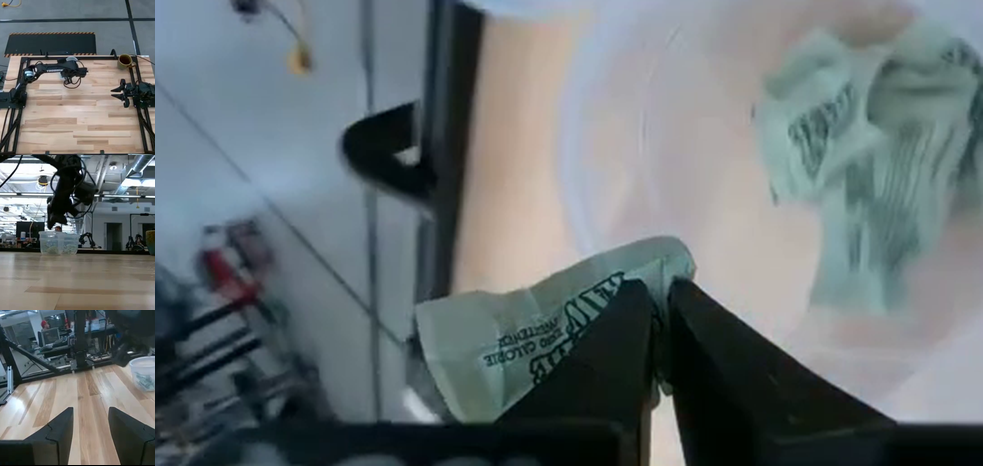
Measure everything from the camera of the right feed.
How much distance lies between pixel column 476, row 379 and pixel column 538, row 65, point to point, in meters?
~0.175 m.
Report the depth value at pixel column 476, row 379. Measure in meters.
~0.104 m.
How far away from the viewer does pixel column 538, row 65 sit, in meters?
~0.250 m.
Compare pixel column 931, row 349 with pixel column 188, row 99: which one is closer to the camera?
Pixel column 931, row 349.
